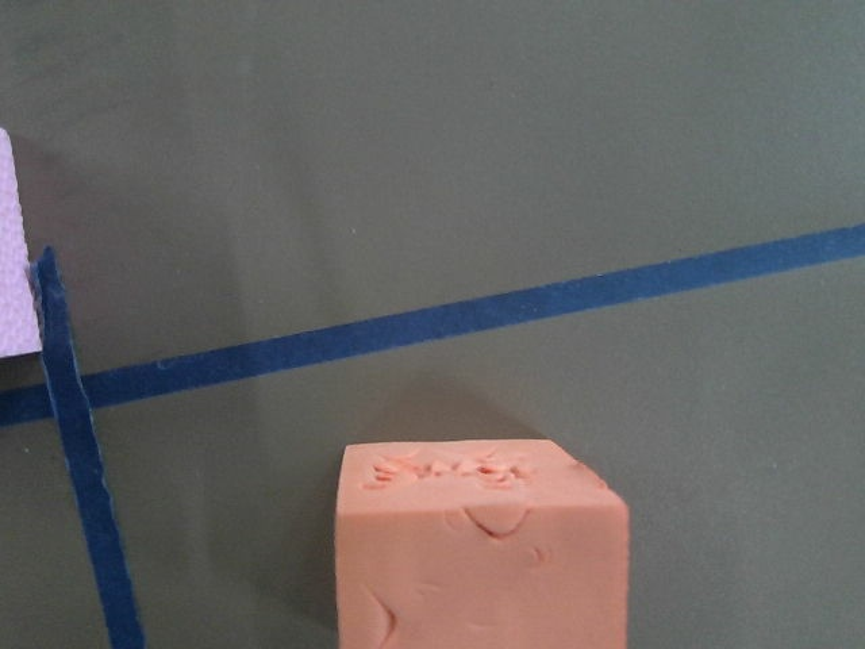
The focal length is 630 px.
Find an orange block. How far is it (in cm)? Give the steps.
Pixel: (479, 544)
Opposite edges: (335, 544), (627, 544)
Span in the image = 627 − 335 = 292 px
Actual span ≈ 6.1 cm
Distance from the camera = focal length × actual span / span in the image = 630 × 6.1 / 292 = 13.2 cm
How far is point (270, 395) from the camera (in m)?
0.181
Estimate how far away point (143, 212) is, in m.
0.174
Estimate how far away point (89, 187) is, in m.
0.172
